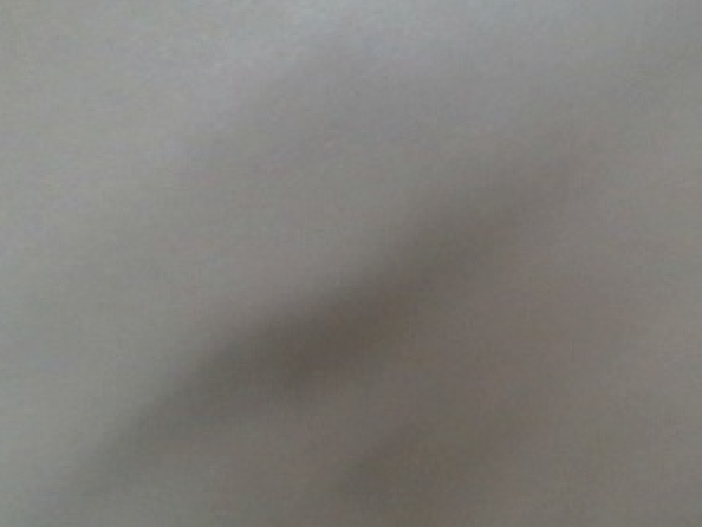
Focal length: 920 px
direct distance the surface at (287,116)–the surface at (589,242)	11.3 centimeters
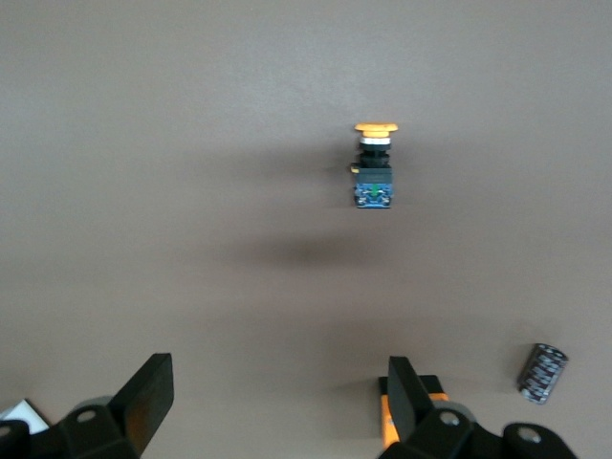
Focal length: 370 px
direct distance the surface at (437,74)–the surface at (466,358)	31.8 centimeters
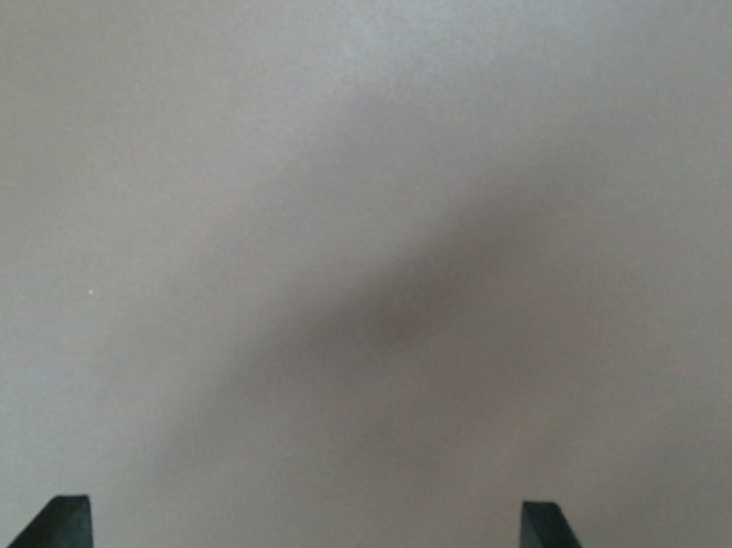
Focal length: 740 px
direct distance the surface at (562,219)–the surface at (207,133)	16.9 centimeters
